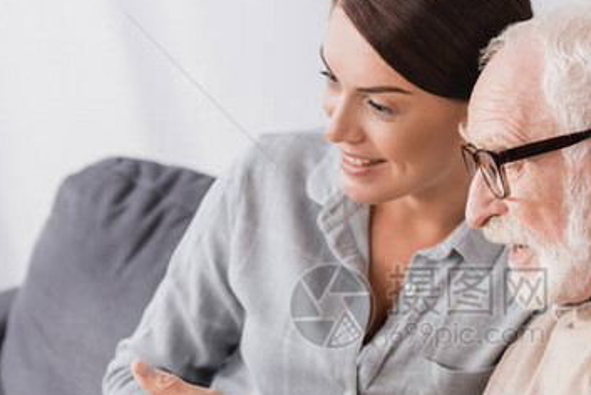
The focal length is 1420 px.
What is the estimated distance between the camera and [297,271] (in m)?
1.63

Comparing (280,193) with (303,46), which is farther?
(303,46)

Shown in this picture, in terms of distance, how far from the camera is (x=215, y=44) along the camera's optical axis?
95.7 inches

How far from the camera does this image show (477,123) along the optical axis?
4.27ft

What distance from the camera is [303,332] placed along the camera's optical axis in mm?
1609

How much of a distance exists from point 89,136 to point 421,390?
137 cm

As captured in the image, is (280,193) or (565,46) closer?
(565,46)

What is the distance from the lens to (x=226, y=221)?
171cm

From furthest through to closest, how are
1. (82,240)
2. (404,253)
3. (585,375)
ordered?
(82,240) → (404,253) → (585,375)

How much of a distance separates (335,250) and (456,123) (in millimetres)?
206

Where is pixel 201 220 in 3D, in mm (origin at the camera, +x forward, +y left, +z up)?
(1763, 114, -28)

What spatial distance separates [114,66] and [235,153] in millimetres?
339

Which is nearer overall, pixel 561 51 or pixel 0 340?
pixel 561 51

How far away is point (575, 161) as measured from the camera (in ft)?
4.08

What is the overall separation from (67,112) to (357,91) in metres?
1.36

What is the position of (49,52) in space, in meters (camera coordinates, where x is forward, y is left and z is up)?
(2.80, 0.47, 0.27)

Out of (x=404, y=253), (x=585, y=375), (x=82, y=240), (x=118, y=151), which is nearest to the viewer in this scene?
(x=585, y=375)

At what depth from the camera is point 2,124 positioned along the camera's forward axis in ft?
9.74

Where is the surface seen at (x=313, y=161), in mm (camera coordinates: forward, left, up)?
(1700, -22, 42)

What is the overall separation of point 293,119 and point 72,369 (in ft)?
1.79

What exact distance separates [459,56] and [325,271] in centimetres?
30

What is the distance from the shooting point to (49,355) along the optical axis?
2.11 m

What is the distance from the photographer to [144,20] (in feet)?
8.39
